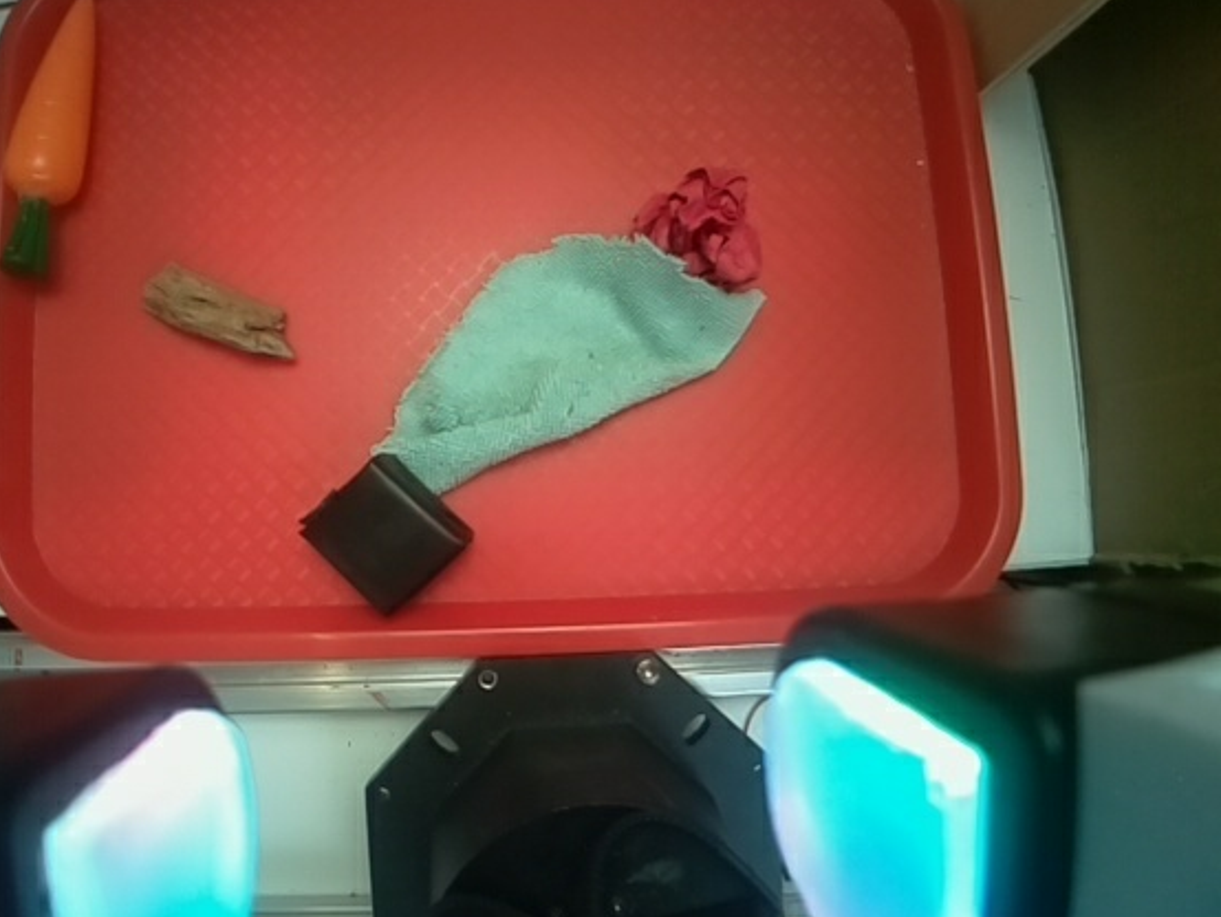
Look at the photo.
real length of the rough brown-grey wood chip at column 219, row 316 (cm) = 6
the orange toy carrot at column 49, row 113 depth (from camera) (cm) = 27
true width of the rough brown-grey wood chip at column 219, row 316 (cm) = 2
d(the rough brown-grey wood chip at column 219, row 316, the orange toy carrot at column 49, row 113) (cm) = 11
